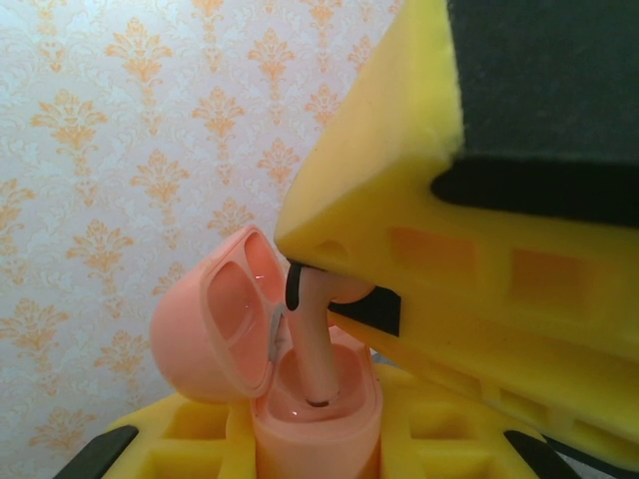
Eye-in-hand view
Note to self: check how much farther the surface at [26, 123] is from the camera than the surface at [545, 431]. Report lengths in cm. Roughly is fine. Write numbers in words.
Twenty-seven centimetres.
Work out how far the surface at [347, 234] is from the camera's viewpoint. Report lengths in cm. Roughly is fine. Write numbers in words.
Five centimetres.
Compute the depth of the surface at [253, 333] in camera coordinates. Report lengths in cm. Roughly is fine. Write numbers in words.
Seven centimetres.
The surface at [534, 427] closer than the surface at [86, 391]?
Yes.
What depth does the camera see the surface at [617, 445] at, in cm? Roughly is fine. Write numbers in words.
Six centimetres.
